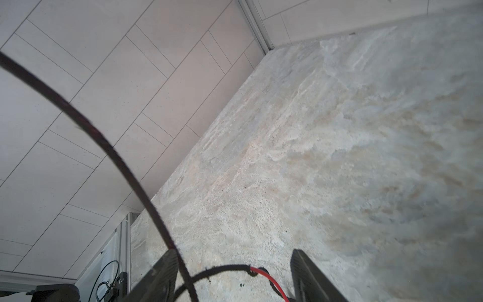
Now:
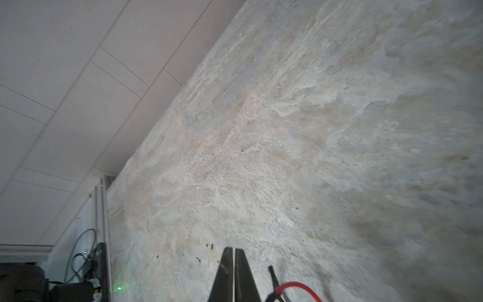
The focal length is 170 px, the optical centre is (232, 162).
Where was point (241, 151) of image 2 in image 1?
[245, 188]
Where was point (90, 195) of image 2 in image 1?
[115, 230]
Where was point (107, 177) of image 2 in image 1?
[132, 214]
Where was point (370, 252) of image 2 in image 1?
[339, 262]
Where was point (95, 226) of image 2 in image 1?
[118, 258]
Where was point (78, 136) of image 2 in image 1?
[115, 178]
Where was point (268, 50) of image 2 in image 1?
[265, 111]
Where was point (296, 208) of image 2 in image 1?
[286, 231]
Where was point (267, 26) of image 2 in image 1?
[264, 94]
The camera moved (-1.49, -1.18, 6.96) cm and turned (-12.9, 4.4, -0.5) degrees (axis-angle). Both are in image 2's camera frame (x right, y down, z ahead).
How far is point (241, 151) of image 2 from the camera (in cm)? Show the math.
In image 1: (245, 188)
Lens distortion: small
Corrected for the turn = (245, 188) rotated by (12.9, -4.4, 0.5) degrees = (232, 150)
Shift in x = 232 - 241 = -9 px, too small to triangulate
Depth ~ 25.6 cm
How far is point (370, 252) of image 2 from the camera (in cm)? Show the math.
In image 1: (339, 262)
Lens distortion: small, but non-square pixels can throw off triangulation
Depth ~ 14.1 cm
